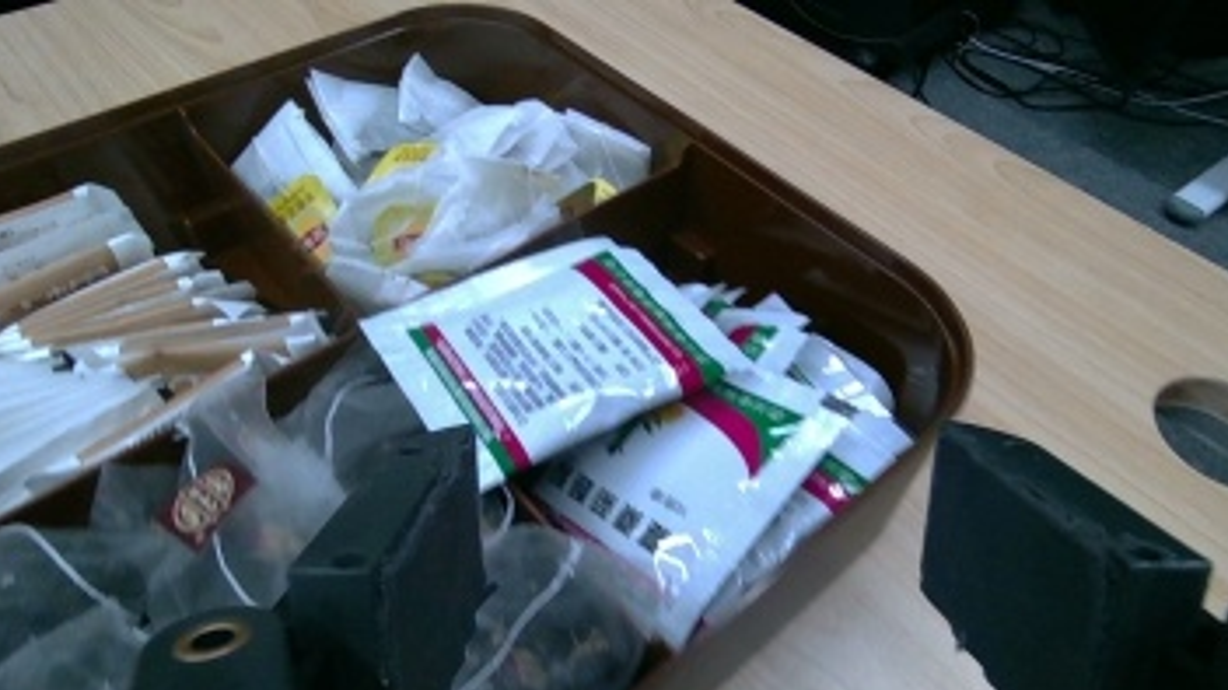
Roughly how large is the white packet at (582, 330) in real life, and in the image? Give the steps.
True size ~ 7.9 cm
Edges: (418, 408), (672, 289)
Size in the image = sqrt((672 - 418)**2 + (408 - 289)**2) = 280 px
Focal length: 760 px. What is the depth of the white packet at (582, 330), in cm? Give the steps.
Depth = focal length * true size / size in the image = 760 * 7.9 / 280 = 21.4 cm
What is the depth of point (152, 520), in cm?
17.4
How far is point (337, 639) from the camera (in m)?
0.066
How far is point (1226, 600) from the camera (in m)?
0.228
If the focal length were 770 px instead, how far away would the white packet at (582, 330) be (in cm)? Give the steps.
Depth = focal length * true size / size in the image = 770 * 7.9 / 280 = 21.7 cm
